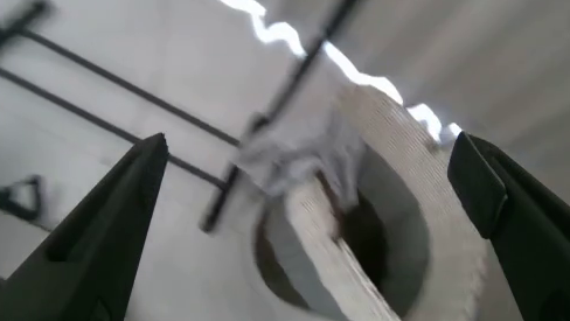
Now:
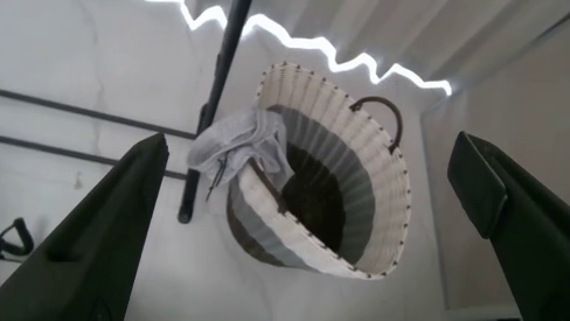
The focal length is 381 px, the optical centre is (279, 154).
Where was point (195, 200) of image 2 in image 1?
[224, 209]
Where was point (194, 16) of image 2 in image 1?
[266, 27]
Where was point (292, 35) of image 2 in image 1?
[360, 71]
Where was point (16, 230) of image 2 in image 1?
[29, 189]
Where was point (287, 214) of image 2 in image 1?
[343, 245]
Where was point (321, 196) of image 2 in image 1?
[362, 242]
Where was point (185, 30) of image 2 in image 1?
[253, 40]
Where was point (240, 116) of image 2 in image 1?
[312, 120]
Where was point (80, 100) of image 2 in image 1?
[134, 79]
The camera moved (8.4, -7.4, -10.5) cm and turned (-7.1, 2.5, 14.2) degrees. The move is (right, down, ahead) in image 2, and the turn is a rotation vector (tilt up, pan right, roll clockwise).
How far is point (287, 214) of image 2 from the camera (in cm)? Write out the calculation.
Match in image 1: (343, 245)
Lens distortion: small
Corrected for the turn = (343, 245) rotated by (7.1, -2.5, -14.2) degrees = (339, 180)
Disparity in x = 339 - 287 = 52 px
Pixels from centre = 339 - 279 = 60 px
Depth = (focal length × move right - pixels from centre × move ahead) / disparity = (381 × 8.4 - 60 × (-10.5)) / 52 = (3200.4 - (-630)) / 52 = 3830.4 / 52 = 73.7 cm
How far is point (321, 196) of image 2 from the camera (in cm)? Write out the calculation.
Match in image 1: (362, 242)
Lens distortion: small
Corrected for the turn = (362, 242) rotated by (7.1, -2.5, -14.2) degrees = (356, 173)
Disparity in x = 356 - 321 = 35 px
Pixels from centre = 356 - 279 = 77 px
Depth = (focal length × move right - pixels from centre × move ahead) / disparity = (381 × 8.4 - 77 × (-10.5)) / 35 = (3200.4 - (-808.5)) / 35 = 4008.9 / 35 = 114.5 cm
